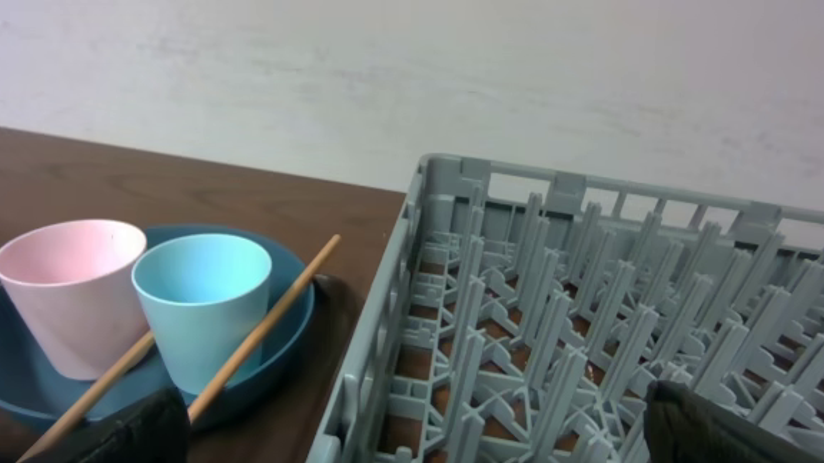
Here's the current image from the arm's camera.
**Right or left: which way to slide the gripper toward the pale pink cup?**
Left

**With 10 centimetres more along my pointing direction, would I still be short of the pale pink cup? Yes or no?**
Yes

